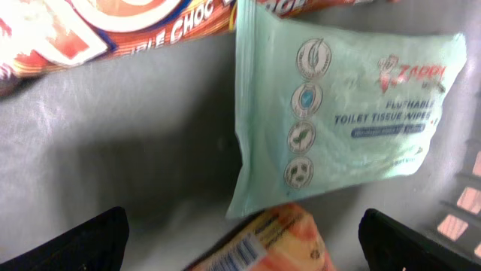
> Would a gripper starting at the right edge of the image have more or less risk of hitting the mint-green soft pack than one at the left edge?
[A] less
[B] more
B
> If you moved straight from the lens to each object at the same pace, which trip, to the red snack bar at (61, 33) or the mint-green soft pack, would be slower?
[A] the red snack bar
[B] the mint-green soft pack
B
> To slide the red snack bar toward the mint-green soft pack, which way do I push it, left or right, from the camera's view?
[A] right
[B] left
A
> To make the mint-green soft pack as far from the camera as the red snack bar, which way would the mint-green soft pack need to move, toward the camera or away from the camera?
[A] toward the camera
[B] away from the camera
A
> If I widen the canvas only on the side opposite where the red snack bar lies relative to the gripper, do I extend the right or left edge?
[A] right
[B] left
A
